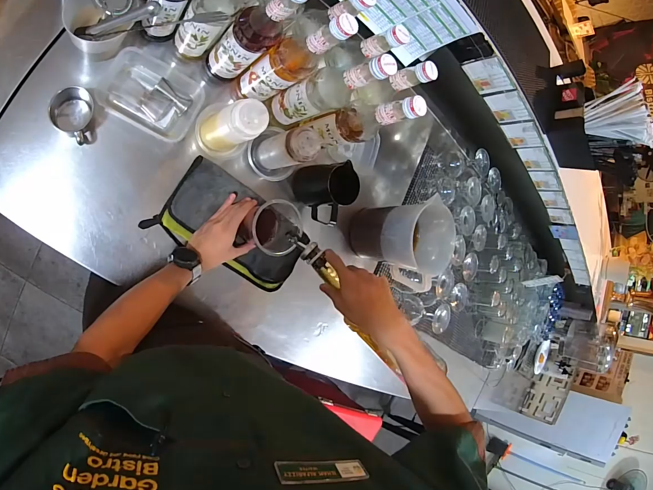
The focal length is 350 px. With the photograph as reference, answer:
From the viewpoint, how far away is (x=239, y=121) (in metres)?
0.460

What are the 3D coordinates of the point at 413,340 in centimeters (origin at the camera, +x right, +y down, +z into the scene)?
(12.0, 13.0, 44.6)

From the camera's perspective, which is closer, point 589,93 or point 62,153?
point 62,153

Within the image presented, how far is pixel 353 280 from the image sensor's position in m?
0.477

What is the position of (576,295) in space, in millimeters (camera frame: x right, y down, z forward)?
(1132, 252, 1234)

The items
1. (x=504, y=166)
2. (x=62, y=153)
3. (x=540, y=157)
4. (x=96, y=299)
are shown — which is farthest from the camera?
(x=504, y=166)

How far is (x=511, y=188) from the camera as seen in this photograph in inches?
51.44

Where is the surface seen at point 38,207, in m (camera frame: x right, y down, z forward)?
(-0.467, -0.050, 0.414)

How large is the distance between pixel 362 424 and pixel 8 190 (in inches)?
40.13

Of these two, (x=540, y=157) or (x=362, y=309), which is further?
(x=540, y=157)

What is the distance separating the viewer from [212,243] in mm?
553

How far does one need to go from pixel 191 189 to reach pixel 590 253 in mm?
1468

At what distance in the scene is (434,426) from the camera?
42.1 centimetres

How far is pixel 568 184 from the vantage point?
117.4cm

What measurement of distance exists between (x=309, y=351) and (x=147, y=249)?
1.344 ft

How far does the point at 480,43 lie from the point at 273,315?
664mm

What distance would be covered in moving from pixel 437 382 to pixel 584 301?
4.242ft

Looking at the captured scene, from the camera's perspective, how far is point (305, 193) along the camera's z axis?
0.697m

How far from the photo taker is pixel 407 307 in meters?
0.855

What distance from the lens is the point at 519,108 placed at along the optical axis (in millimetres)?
579

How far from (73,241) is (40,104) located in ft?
0.814

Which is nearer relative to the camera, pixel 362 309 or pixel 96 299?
pixel 362 309

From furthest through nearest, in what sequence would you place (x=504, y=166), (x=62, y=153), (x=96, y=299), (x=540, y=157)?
(x=504, y=166), (x=540, y=157), (x=96, y=299), (x=62, y=153)
